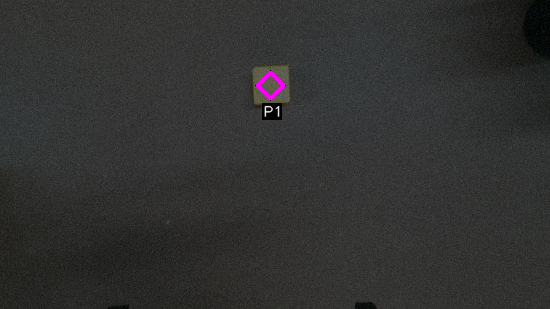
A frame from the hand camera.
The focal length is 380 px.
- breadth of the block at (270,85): 52mm
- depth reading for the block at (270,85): 518mm
